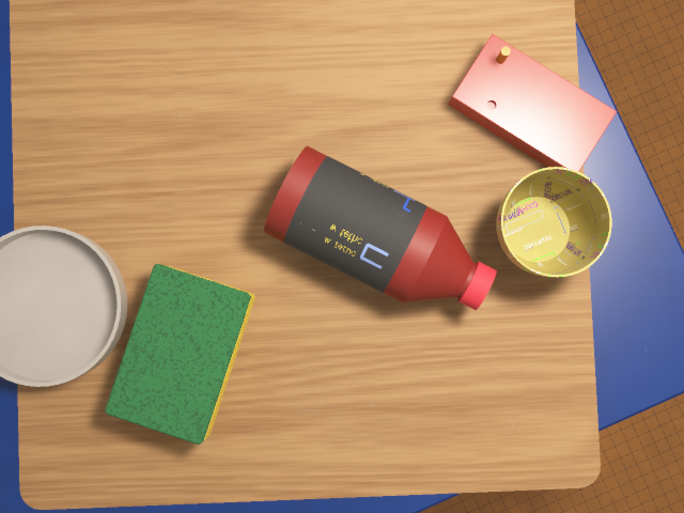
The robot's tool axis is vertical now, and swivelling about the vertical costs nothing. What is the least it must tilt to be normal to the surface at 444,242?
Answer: 42°
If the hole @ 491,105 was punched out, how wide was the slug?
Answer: 0.007m
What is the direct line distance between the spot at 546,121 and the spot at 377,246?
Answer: 0.151m
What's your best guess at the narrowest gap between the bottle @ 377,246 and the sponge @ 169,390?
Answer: 0.041m
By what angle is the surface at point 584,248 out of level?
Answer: 78°
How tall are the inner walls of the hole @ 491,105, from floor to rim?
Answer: 0.006m
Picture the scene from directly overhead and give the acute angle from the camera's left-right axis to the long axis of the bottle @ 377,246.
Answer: 27°
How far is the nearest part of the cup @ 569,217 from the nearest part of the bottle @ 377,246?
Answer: 0.012m
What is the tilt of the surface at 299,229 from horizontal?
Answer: 41°
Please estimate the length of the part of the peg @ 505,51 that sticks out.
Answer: 0.020m
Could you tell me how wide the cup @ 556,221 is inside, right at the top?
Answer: 0.067m
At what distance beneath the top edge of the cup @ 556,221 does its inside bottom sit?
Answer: 0.057m
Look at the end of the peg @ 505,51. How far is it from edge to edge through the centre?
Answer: 0.006m
